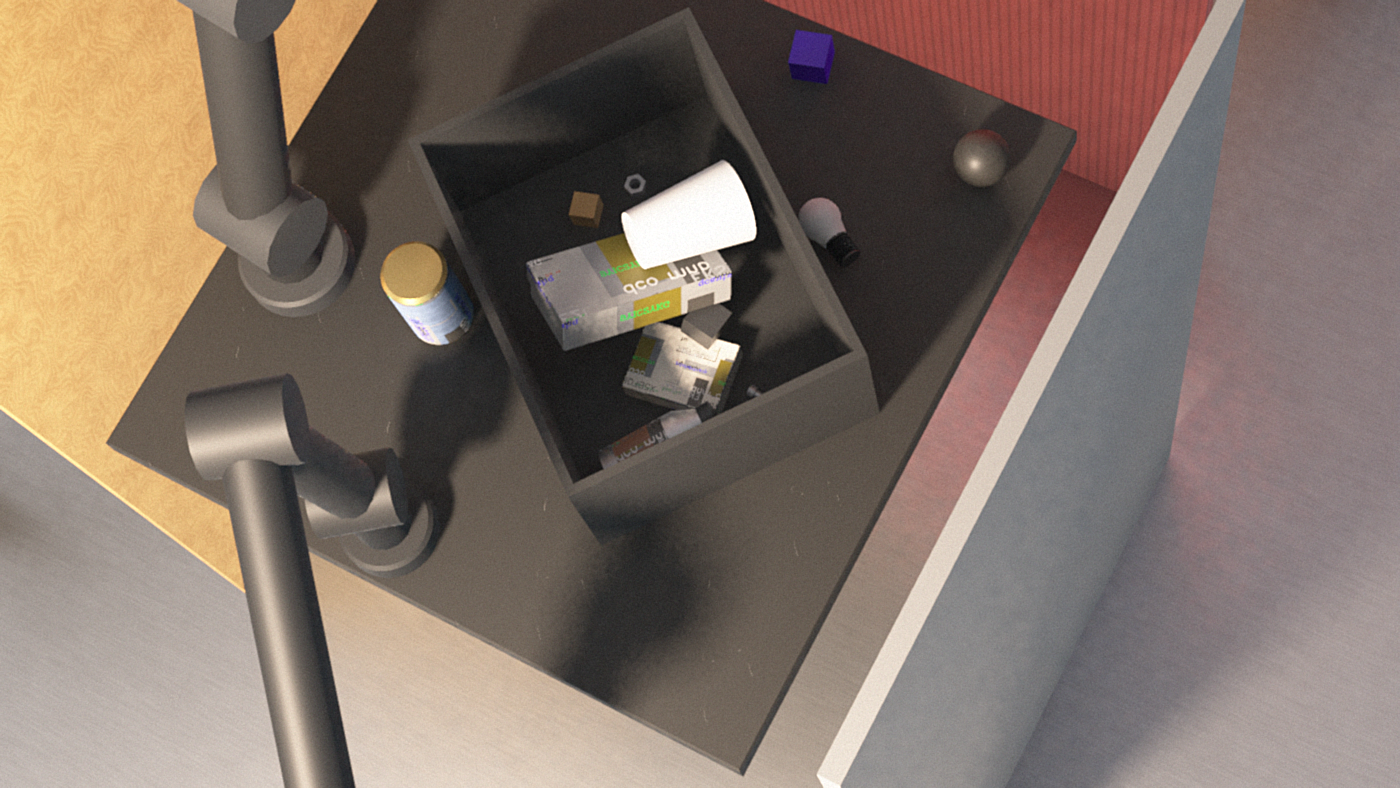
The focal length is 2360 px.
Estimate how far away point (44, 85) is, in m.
2.321
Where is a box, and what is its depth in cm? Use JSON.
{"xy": [681, 369], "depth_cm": 231.0}
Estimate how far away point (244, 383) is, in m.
1.872
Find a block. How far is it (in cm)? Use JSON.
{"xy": [586, 209], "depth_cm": 238.2}
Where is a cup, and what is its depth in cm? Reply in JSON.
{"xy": [691, 218], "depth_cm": 222.7}
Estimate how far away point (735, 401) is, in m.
2.321
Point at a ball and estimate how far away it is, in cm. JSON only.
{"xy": [982, 157], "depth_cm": 231.2}
